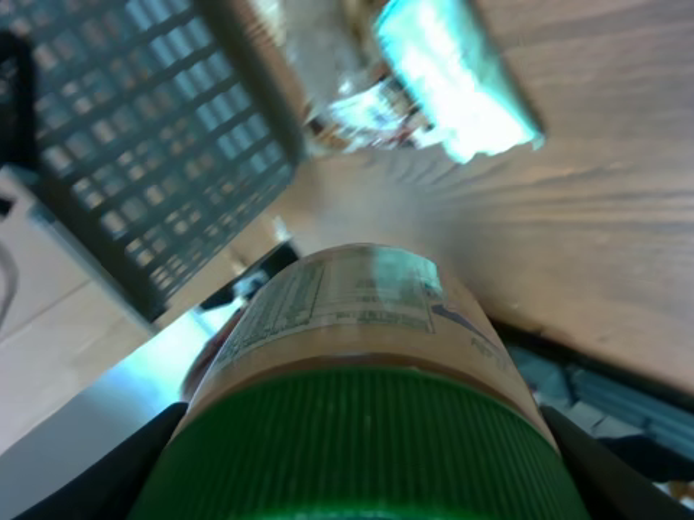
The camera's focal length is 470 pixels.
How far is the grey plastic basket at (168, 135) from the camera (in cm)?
46.5
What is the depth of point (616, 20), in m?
0.227
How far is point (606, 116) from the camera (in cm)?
26.4
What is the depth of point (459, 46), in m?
0.277
